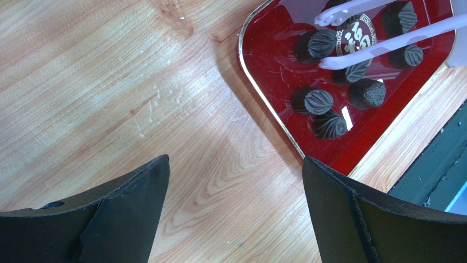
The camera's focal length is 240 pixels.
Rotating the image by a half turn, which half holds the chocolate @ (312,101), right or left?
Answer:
left
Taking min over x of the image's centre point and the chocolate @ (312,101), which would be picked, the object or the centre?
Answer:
the centre
